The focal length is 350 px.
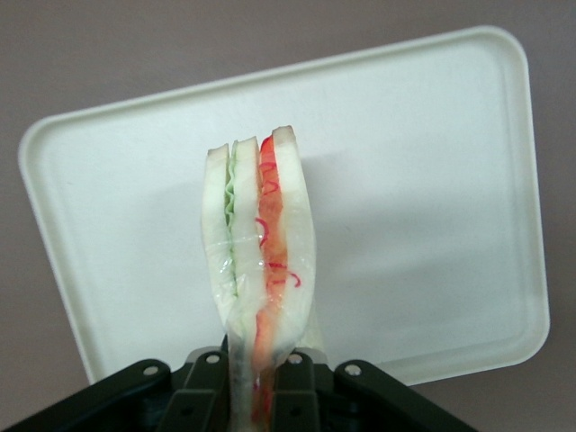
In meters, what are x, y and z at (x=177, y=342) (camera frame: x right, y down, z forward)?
(-0.095, 0.102, 0.292)

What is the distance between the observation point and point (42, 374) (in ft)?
0.976

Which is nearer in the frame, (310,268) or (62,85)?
(310,268)

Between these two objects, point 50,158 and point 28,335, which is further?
point 28,335

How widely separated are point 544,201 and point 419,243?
0.345 ft

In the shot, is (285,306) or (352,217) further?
(352,217)

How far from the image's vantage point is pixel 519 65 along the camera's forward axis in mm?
261

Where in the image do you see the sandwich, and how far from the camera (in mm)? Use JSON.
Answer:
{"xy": [261, 262], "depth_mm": 141}

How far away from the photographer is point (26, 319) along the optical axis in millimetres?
290

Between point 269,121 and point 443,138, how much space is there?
13.5cm

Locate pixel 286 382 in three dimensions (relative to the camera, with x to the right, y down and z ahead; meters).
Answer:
(-0.001, 0.048, 0.104)

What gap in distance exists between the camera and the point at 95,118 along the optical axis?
26.4 centimetres

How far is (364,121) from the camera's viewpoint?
26.7 centimetres

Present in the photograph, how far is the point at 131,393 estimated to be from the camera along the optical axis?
0.325 feet

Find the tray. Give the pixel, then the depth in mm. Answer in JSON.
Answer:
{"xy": [432, 179], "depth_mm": 274}

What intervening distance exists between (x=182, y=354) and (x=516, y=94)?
33.8 centimetres

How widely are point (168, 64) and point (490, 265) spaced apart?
0.985ft

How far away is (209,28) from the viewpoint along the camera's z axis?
257 mm

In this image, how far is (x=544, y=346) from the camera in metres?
0.298
